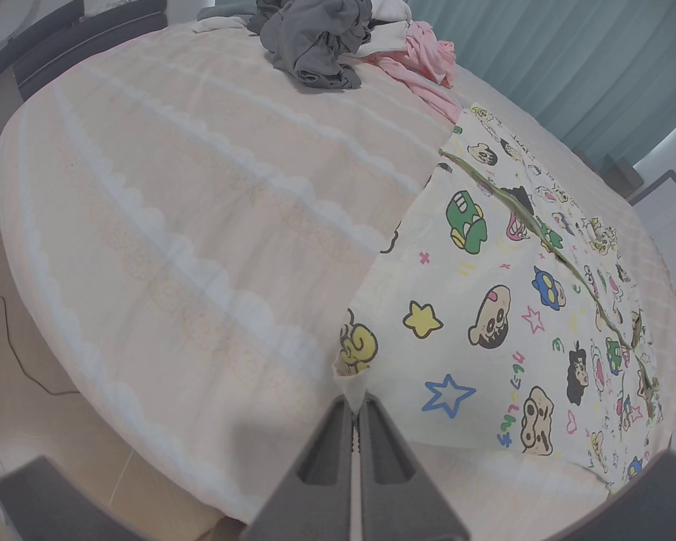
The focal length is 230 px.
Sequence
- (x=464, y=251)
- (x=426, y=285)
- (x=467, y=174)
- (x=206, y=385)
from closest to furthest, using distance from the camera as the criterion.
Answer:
(x=206, y=385), (x=426, y=285), (x=464, y=251), (x=467, y=174)

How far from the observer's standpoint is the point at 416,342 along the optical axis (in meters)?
0.105

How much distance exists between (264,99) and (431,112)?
8.94 inches

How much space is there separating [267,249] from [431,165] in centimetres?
17.3

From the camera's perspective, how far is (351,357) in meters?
0.097

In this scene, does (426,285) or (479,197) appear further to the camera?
(479,197)

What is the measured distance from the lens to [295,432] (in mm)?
84

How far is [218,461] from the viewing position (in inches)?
2.87

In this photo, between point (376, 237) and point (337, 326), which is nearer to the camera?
point (337, 326)

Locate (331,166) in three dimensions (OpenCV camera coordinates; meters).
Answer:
(-0.006, -0.077, 0.159)

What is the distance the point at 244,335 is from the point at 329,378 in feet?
0.142

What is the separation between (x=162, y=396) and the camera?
79 mm

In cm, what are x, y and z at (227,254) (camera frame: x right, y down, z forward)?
(-5.8, -0.8, 11.2)

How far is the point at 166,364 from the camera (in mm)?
85

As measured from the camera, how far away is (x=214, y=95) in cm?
18.0

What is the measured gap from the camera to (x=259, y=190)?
135 mm

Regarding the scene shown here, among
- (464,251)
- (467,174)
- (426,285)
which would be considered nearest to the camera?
(426,285)

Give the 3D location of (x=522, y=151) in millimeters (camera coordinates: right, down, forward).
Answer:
(317, -213, 292)

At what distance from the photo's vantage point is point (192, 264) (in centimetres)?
10.6

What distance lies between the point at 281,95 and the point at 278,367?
25.4cm

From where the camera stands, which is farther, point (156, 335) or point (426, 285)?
point (426, 285)

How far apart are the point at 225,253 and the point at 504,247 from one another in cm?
20.3

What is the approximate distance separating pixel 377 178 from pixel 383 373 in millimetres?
138
